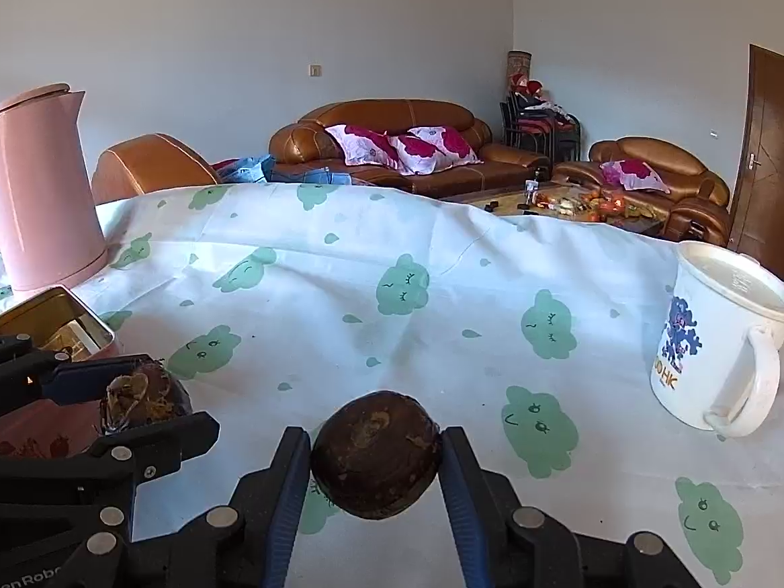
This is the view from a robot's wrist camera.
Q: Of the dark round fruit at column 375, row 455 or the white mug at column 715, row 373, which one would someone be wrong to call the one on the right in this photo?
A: The dark round fruit.
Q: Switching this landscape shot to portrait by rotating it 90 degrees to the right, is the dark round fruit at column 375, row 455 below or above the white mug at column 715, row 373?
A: Above.
